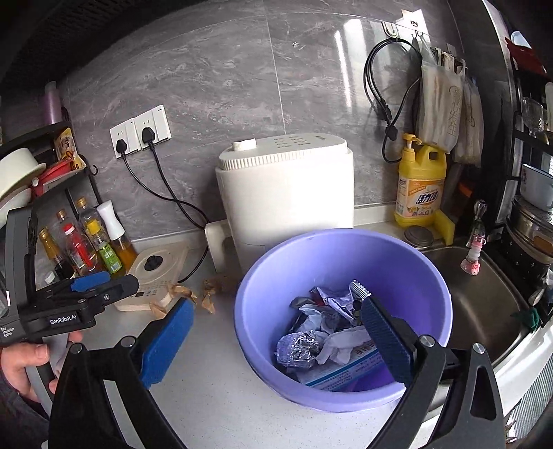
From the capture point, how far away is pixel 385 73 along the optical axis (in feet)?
1.095

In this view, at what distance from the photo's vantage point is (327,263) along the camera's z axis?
25.5cm

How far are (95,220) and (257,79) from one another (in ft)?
1.718

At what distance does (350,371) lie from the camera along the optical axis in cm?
16.8

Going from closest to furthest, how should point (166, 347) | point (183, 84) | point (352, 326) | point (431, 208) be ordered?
point (166, 347) < point (352, 326) < point (183, 84) < point (431, 208)

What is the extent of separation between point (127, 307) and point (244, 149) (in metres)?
0.403

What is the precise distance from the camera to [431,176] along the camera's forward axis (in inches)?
15.52

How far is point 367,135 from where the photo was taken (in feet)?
1.395

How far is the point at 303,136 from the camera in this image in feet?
1.123

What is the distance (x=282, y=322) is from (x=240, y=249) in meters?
0.126

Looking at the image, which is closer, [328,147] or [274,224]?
[328,147]

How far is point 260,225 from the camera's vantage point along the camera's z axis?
0.277 meters

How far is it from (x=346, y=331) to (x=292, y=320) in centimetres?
8.6

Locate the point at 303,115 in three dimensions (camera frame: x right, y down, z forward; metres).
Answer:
(0.058, -0.263, 0.404)

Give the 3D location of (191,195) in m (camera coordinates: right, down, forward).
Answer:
(-0.212, -0.103, 0.493)

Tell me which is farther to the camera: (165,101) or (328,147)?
(165,101)

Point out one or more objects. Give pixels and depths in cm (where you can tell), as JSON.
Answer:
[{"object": "purple bin", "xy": [276, 276], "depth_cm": 23.0}, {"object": "sink", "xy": [484, 294]}]

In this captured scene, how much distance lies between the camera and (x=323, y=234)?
24.1 centimetres
